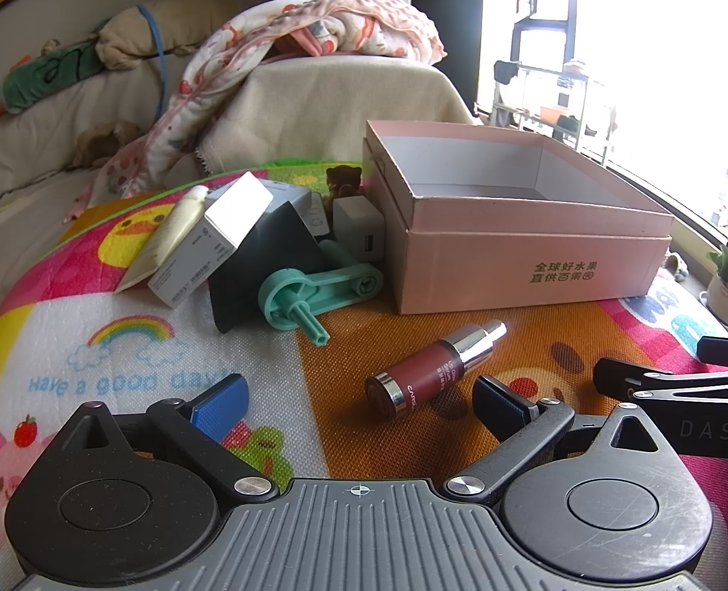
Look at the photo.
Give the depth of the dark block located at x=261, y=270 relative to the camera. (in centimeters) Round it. 18 cm
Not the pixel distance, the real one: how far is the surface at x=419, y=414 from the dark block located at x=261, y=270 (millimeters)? 106 mm
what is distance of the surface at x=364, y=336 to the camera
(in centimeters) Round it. 19 cm
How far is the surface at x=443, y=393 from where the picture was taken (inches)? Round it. 6 in
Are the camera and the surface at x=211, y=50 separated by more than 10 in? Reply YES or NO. YES
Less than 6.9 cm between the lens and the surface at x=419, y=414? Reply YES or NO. NO
